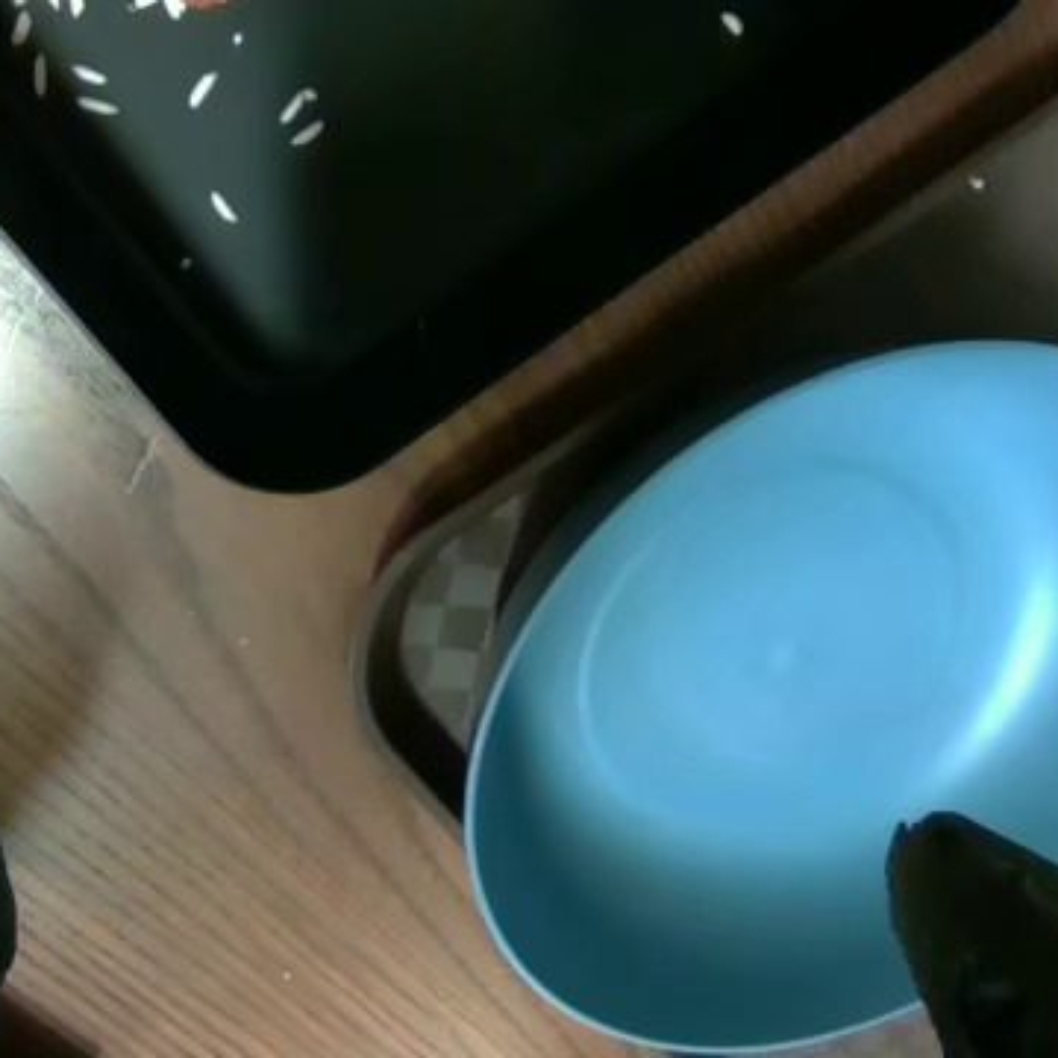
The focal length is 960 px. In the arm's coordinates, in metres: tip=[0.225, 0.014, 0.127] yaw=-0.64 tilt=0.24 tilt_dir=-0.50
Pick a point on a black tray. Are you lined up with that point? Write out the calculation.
Black tray: at (559, 130)
Spot straight below the gripper: (315, 493)
Gap right in the picture ≈ 0.059 m
Gap up in the picture ≈ 0.065 m
Picture right, in the arm's axes = (cos(yaw), sin(yaw)) = (cos(-0.64), sin(-0.64)) = (0.802, -0.597)
Picture up, in the arm's axes = (-sin(yaw), cos(yaw)) = (0.597, 0.802)
Move = gap right × picture right + gap up × picture up = 0.059 × (0.802, -0.597) + 0.065 × (0.597, 0.802) = (0.086, 0.017) m
Goal = tip + move = (0.225, 0.014) + (0.086, 0.017) = (0.311, 0.031) m
Length of the move = √(0.086² + 0.017²) = 0.088 m
Lined up (within 0.02 m)? 0.088 ≥ 0.02, so no
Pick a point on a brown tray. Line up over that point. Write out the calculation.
Brown tray: at (983, 265)
Spot straight below the gripper: (315, 493)
Gap right in the picture ≈ 0.170 m
Gap up in the picture ≈ 0.034 m
Picture right, in the arm's axes = (cos(yaw), sin(yaw)) = (cos(-0.64), sin(-0.64)) = (0.802, -0.597)
Picture up, in the arm's axes = (-sin(yaw), cos(yaw)) = (0.597, 0.802)
Move = gap right × picture right + gap up × picture up = 0.170 × (0.802, -0.597) + 0.034 × (0.597, 0.802) = (0.157, -0.074) m
Goal = tip + move = (0.225, 0.014) + (0.157, -0.074) = (0.382, -0.060) m
Length of the move = √(0.157² + (-0.074)²) = 0.174 m
Lined up before the move (within 0.02 m)? 0.174 ≥ 0.02, so no
